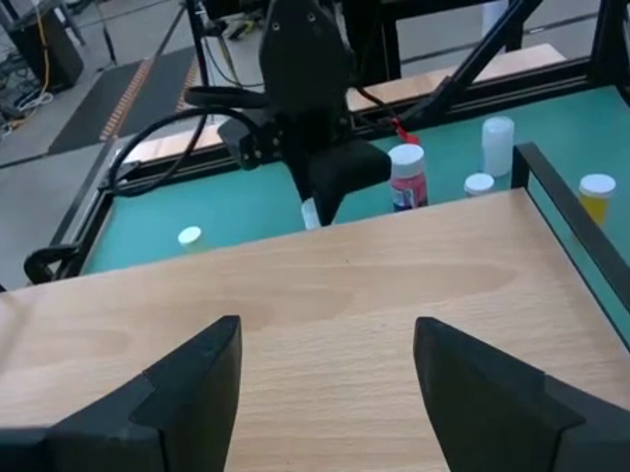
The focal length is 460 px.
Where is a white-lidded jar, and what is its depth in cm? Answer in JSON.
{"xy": [497, 142], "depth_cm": 49.6}
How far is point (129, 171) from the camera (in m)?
0.733
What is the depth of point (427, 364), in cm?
9.8
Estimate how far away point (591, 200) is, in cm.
39.9
